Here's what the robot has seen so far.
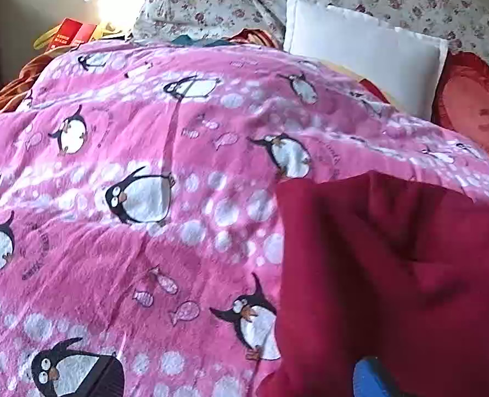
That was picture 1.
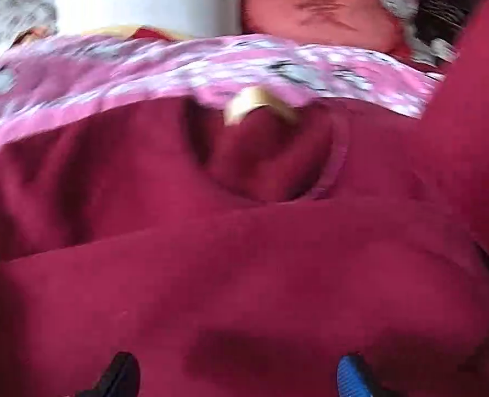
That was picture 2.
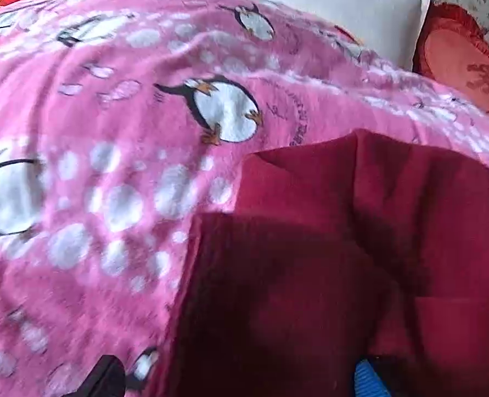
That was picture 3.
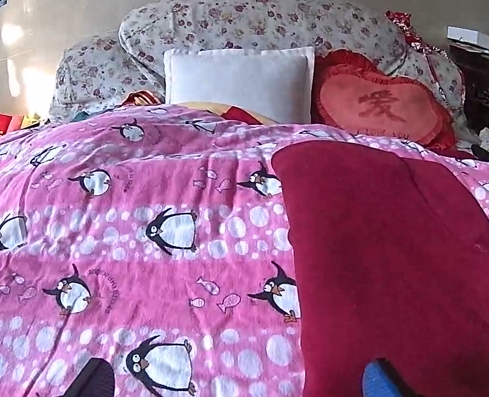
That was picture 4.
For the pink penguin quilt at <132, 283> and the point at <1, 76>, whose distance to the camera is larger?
The point at <1, 76>

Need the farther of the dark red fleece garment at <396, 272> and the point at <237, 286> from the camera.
The point at <237, 286>

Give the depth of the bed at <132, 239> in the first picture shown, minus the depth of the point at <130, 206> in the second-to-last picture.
7.5 cm

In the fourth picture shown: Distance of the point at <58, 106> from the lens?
95.6 cm

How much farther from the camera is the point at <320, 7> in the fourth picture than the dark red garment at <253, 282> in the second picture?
76.1 cm

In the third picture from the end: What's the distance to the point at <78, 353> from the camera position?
11.8 cm

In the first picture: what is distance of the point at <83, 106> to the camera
28.9 cm

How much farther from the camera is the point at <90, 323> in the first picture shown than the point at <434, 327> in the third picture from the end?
5.3 cm

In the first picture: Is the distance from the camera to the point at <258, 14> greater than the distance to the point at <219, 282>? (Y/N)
Y

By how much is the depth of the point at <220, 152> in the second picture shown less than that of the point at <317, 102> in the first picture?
18.2 cm

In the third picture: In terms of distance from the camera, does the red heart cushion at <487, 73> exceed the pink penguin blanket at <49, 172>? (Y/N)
Y

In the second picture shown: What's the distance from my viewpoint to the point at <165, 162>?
17.9 cm

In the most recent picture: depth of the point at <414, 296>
18.9 cm

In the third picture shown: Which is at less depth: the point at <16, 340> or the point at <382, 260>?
The point at <16, 340>

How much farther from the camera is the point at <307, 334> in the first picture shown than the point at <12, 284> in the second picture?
3.1 cm

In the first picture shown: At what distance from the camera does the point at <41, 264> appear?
18.7 cm

